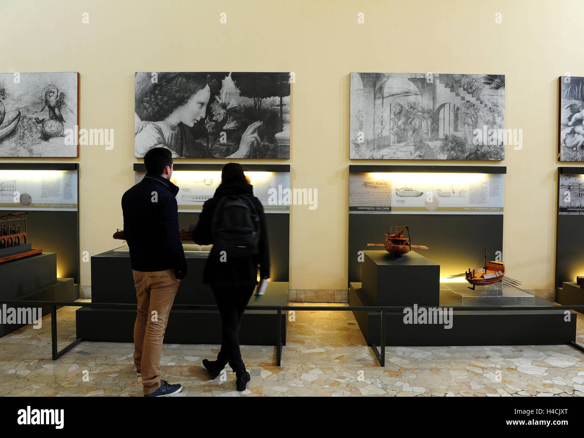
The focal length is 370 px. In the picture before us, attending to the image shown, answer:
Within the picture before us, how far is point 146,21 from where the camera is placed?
245 inches

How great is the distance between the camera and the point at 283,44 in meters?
6.18

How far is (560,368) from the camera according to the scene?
3.83m

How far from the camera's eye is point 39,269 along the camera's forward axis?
5413 millimetres

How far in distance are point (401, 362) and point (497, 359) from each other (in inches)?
42.9

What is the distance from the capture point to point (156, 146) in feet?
20.4

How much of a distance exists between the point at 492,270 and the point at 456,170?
5.68 ft

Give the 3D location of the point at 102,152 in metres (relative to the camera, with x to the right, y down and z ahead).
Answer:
(-3.27, -1.15, 6.32)

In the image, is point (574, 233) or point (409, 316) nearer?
point (409, 316)

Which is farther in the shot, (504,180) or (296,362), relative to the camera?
(504,180)

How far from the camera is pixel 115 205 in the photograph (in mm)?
6365

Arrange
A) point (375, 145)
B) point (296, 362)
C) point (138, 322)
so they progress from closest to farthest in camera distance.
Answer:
1. point (138, 322)
2. point (296, 362)
3. point (375, 145)

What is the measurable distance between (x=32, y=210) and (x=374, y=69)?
6.35m

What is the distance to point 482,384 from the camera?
3.48 metres

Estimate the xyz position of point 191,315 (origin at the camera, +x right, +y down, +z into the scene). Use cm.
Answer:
(-122, 117, 445)

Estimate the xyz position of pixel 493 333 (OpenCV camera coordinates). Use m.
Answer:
(2.45, 1.39, 4.45)

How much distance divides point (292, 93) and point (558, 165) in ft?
15.6

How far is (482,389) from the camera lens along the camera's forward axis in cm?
338

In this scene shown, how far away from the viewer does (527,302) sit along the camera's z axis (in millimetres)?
4838

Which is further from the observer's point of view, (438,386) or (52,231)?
(52,231)

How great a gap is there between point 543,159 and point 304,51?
4480 millimetres

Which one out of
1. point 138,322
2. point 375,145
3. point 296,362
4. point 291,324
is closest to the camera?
point 138,322

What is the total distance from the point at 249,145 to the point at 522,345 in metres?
4.81
